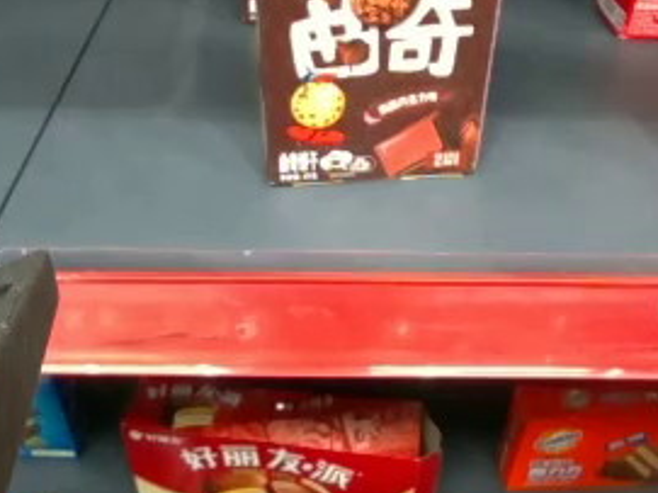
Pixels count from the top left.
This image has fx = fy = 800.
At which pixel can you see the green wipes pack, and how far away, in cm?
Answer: can't see any green wipes pack
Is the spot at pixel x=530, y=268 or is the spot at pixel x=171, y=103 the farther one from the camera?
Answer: the spot at pixel x=171, y=103
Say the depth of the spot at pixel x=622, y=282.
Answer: 29.0 centimetres
